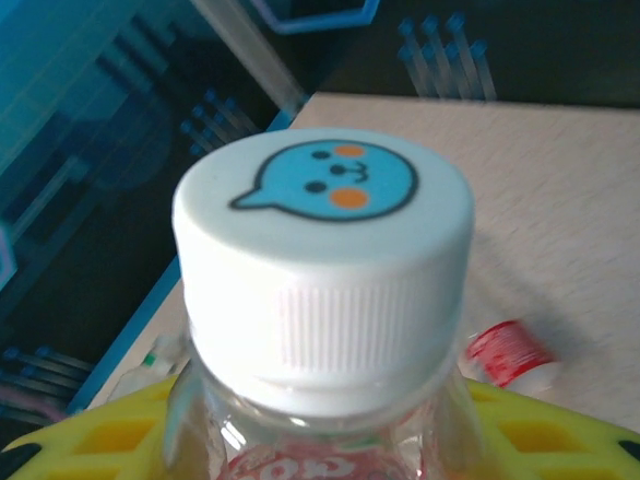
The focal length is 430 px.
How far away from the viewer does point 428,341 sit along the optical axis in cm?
6.6

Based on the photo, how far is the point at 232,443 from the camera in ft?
0.233

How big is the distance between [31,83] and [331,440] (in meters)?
0.711

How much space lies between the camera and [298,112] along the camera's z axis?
0.878m

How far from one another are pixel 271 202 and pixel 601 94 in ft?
1.791

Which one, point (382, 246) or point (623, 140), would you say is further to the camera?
point (623, 140)

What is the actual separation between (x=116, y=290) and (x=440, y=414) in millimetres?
781

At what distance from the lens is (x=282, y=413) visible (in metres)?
0.067

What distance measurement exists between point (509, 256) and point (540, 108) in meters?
0.212

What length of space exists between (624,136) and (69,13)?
2.402 feet

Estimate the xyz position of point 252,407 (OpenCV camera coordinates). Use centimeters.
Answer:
(-1.1, 2.7, 6.8)

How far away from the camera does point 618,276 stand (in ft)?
1.276

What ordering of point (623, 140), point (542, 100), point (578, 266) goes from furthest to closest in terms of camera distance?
point (542, 100) → point (623, 140) → point (578, 266)

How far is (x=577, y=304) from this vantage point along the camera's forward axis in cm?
39.5

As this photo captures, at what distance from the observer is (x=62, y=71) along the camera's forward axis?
0.615m

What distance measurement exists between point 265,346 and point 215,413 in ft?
0.068

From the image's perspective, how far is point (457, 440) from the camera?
0.069 metres

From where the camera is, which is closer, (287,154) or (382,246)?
(382,246)

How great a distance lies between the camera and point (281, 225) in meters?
0.060

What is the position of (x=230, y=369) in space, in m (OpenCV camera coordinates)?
(-0.014, 0.020, 0.066)

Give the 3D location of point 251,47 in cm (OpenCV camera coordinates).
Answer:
(-12.5, -35.3, 78.0)

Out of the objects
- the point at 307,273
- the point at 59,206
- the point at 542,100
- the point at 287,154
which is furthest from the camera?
the point at 59,206

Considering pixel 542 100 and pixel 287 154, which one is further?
pixel 542 100
